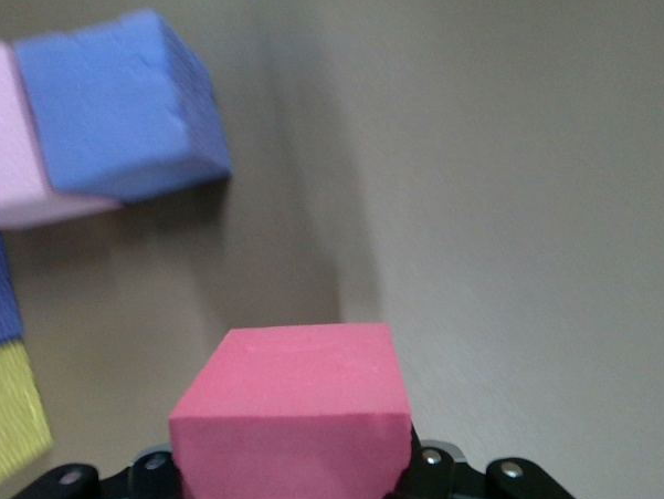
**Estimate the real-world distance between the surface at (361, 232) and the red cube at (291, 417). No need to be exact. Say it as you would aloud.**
Five inches

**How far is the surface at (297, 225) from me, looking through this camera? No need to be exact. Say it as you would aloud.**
Nine inches

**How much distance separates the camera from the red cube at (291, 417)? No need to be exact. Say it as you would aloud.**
Four inches

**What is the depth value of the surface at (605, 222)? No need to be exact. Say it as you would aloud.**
Nine inches

